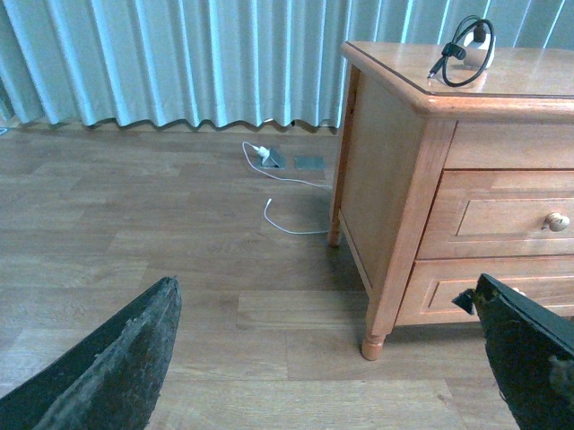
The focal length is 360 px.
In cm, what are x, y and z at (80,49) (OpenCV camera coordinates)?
(-83.5, -69.1, 143.3)

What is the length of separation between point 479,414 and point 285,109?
4.425 feet

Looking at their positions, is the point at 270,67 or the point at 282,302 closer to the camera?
the point at 282,302

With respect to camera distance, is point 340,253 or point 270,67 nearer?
point 340,253

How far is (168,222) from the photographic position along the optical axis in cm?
104.5

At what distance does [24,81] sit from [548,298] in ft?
6.34

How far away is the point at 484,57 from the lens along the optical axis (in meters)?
0.49

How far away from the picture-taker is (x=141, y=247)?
0.95 metres

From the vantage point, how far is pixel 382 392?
63.4cm

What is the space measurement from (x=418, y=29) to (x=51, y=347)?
1.57 meters

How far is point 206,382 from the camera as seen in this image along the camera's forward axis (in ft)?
2.10

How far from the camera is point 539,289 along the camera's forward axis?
59.2cm

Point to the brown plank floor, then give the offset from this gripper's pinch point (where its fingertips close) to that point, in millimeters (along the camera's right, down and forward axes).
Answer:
(134,224), offset (-447, -9, 929)

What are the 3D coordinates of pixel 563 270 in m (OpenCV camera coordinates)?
(0.444, 0.080, 0.568)

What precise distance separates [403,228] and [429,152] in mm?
113

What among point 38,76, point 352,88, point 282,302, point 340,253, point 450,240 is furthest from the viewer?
point 38,76

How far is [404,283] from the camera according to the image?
1.814ft

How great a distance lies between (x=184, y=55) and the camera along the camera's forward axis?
145.1 cm
